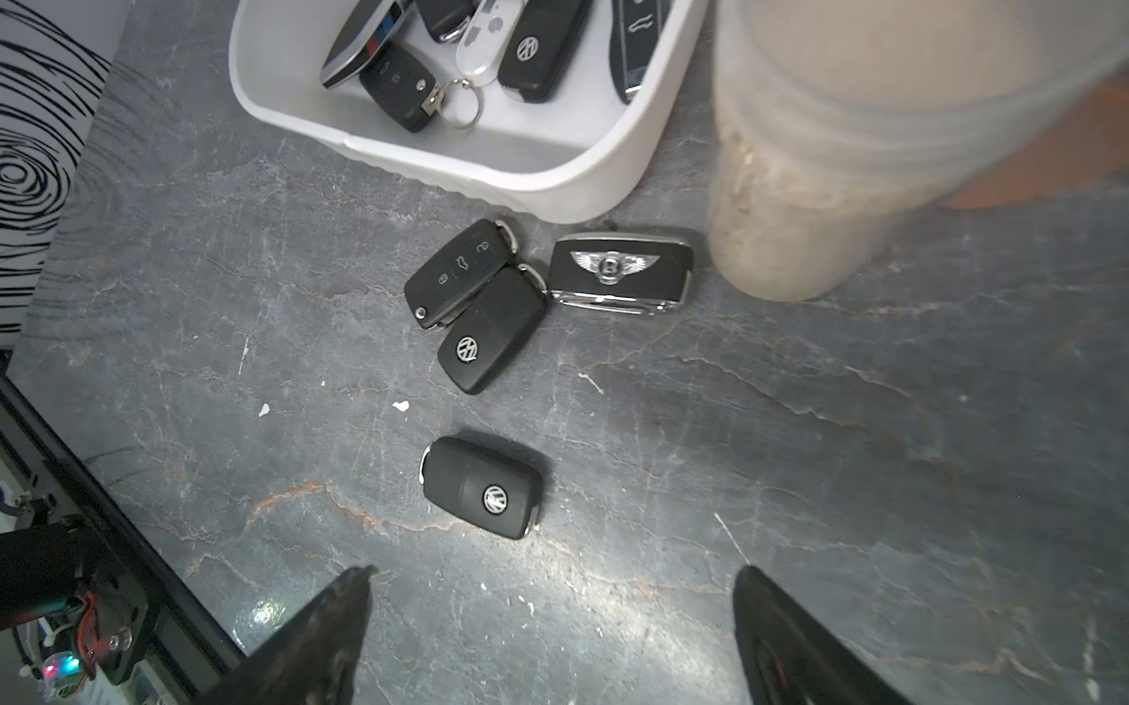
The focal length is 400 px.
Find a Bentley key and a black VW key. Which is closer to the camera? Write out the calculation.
Bentley key: pixel (617, 272), depth ≈ 18.0 cm
Black VW key: pixel (495, 326), depth ≈ 20.1 cm
Compare the depths: 18.0 < 20.1
Answer: Bentley key
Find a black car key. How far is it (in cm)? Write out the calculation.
Location: (464, 265)
Edges: (413, 316), (507, 225)
Apparent span = √((507 - 413)² + (316 - 225)²) = 131 px
Actual span ≈ 6.9 cm
Distance from the camera = focal length × actual span / apparent span = 400 × 6.9 / 131 = 21.1 cm
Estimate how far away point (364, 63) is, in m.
0.242
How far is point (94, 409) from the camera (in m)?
0.351
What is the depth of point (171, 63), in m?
0.364
